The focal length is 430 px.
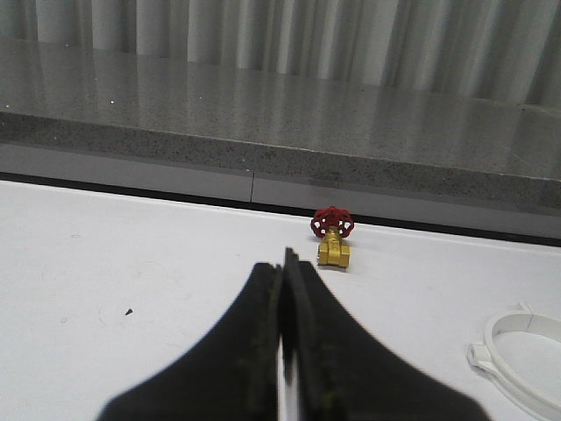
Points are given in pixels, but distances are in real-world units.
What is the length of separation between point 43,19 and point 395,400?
1293mm

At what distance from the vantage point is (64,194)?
1.902ft

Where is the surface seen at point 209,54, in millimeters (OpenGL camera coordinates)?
(-181, 345, -1095)

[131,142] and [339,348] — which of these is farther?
[131,142]

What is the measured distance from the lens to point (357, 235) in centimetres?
56.2

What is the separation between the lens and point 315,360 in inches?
2.87

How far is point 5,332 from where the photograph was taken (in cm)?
34.8

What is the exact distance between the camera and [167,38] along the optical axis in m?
1.116

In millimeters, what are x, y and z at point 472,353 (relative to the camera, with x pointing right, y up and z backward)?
(163, -139, -371)

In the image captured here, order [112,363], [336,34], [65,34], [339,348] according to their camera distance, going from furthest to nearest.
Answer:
[65,34]
[336,34]
[112,363]
[339,348]

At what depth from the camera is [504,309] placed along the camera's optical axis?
44.8cm

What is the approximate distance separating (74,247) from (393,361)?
1.529 feet

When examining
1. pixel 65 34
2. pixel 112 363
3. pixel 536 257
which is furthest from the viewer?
pixel 65 34

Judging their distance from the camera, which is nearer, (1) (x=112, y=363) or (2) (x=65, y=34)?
(1) (x=112, y=363)

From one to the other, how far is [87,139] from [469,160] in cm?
51.1

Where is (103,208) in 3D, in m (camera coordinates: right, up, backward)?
(-0.228, -0.022, -0.556)

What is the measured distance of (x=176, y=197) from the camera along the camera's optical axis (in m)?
0.608

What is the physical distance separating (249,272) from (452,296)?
8.57 inches

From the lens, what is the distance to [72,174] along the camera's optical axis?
604 mm

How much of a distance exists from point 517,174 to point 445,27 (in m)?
0.622

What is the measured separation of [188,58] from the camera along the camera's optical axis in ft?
3.625

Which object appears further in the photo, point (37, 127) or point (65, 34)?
point (65, 34)
